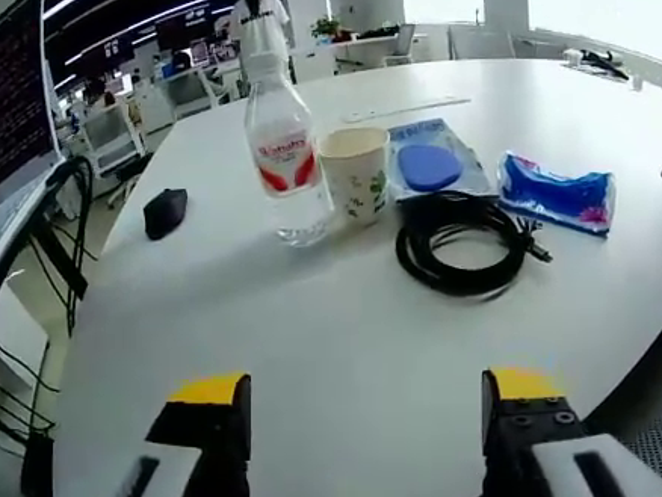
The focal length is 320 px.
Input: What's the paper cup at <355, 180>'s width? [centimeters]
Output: roughly 5.3 cm
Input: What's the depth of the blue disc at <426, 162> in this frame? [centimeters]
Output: Roughly 38.7 cm.
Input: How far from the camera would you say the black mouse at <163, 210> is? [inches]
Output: It's roughly 13.7 in from the lens.
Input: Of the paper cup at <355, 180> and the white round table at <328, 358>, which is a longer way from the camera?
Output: The paper cup is further away.
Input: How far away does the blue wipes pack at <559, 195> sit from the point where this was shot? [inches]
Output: Maybe 11.8 in.
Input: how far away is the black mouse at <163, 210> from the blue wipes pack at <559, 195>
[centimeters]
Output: The distance is about 47.2 cm.
